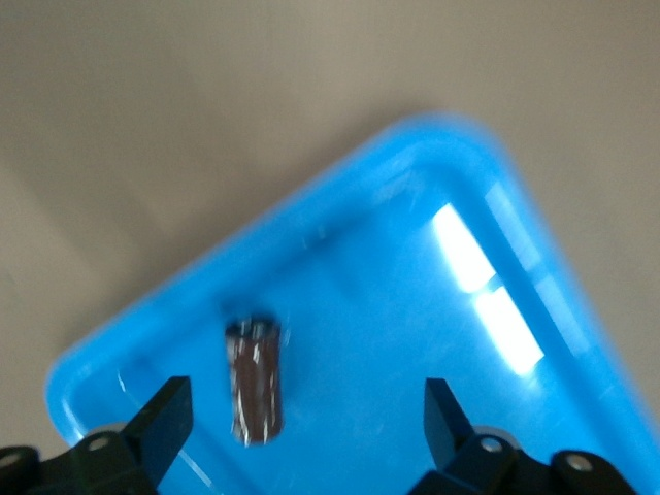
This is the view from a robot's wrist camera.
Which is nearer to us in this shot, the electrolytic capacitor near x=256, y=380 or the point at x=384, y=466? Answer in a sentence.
Weighing the electrolytic capacitor near x=256, y=380 against the point at x=384, y=466 for camera distance, the nearer is the electrolytic capacitor near x=256, y=380.

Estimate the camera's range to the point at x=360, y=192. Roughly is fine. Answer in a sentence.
The distance between the lens and the point at x=360, y=192 is 17 cm.

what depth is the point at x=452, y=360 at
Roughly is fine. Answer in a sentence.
From the viewpoint of this photo, the point at x=452, y=360 is 22 cm away.

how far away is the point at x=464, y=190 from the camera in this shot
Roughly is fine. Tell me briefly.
The depth of the point at x=464, y=190 is 18 cm.

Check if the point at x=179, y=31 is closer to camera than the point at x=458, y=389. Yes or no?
yes

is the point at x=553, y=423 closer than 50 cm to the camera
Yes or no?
yes

